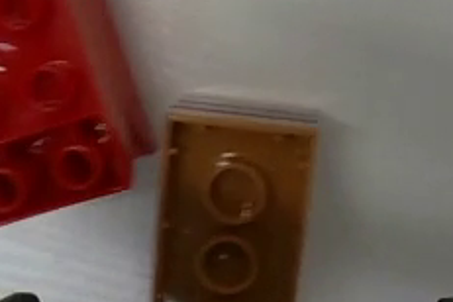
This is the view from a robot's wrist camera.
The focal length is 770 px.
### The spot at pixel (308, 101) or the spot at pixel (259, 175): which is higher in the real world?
The spot at pixel (259, 175).

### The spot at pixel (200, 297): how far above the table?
3 centimetres.

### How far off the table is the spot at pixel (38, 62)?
4 centimetres.

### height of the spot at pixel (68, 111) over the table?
4 centimetres.

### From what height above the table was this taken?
19 centimetres.

